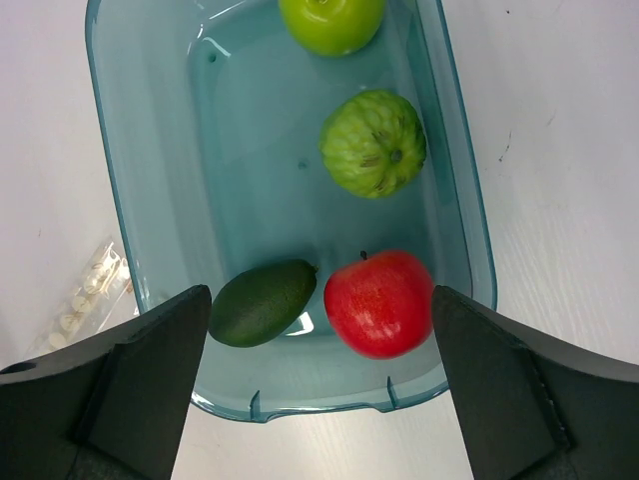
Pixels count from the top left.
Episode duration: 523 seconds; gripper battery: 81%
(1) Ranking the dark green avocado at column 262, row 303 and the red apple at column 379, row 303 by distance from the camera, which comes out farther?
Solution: the dark green avocado
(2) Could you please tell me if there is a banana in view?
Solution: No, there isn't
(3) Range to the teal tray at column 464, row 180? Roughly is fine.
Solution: 23 centimeters
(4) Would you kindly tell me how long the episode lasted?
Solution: 523 seconds
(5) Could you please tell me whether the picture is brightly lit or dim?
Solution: Brightly lit
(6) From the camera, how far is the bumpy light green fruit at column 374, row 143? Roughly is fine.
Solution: 25 centimeters
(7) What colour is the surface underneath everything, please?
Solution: White
